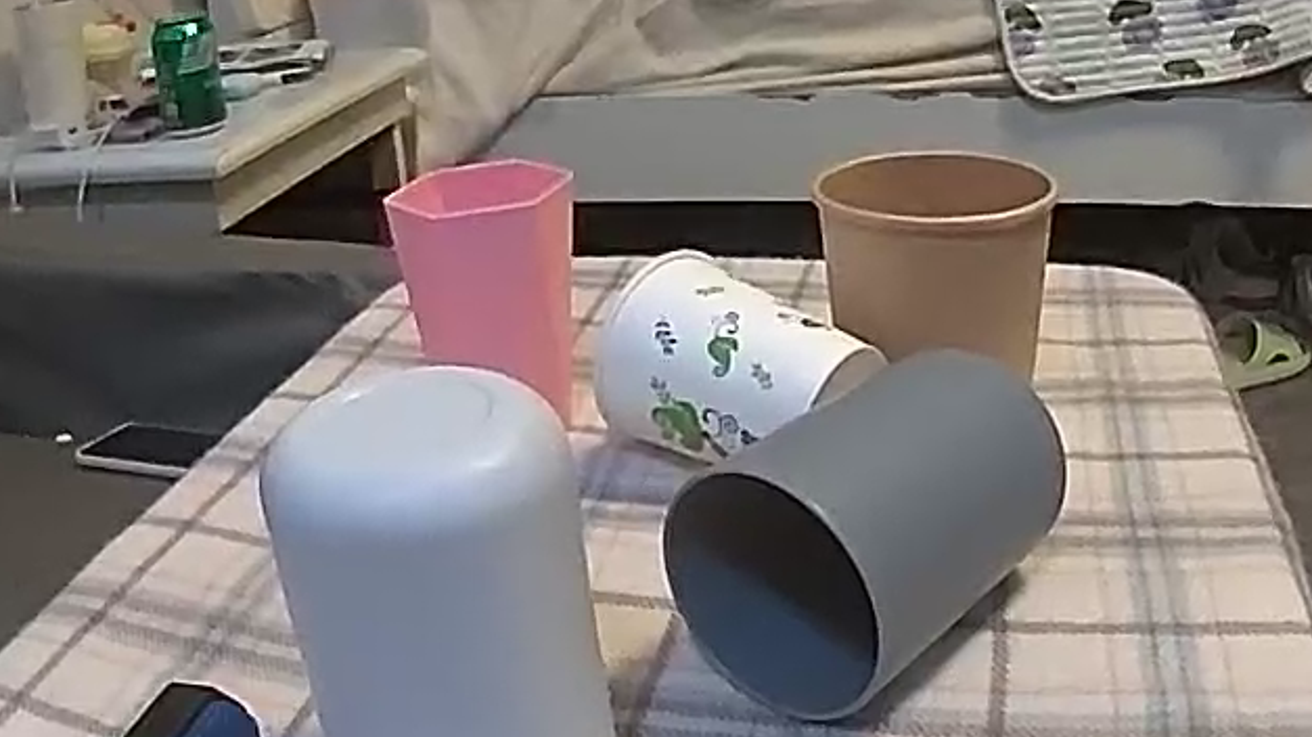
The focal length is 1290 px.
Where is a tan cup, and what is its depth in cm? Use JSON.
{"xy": [936, 254], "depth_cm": 43.3}
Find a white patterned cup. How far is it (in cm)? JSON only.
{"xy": [727, 369], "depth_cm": 41.7}
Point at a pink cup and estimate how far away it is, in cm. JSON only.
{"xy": [486, 254], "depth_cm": 44.0}
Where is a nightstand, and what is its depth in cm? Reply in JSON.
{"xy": [224, 139], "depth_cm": 112.6}
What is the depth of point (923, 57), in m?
1.524
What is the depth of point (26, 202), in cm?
111.1
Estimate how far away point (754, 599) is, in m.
0.354
